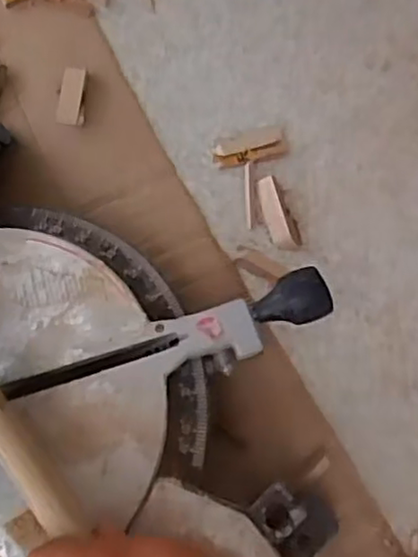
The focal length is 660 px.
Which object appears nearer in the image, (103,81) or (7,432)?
(7,432)

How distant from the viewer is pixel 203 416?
0.511 m

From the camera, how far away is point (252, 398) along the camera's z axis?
22.35 inches

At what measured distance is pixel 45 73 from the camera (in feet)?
2.073

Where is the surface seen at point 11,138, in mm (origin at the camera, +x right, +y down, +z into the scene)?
(-189, -133, 608)

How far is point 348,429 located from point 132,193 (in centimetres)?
26.8

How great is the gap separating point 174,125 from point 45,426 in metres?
0.307

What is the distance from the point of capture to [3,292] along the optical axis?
19.63 inches

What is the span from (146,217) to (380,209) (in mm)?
214

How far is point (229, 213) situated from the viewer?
61.8 cm

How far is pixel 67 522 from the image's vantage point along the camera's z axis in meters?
0.399

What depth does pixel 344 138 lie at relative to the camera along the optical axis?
645 mm

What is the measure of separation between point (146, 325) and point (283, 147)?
237 millimetres

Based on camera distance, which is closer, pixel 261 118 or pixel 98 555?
pixel 98 555

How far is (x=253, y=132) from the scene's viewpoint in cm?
63.5

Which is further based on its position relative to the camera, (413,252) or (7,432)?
(413,252)

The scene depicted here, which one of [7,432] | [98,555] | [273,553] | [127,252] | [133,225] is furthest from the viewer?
[133,225]

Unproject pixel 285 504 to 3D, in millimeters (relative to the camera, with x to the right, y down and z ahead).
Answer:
(48, 144, 476)

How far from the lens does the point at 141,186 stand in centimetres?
61.5

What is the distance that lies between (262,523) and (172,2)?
0.500 metres

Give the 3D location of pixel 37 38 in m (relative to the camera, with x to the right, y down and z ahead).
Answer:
(-0.177, -0.247, 0.643)

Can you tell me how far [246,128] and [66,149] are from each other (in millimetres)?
175

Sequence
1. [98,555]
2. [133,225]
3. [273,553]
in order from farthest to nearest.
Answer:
[133,225] → [273,553] → [98,555]
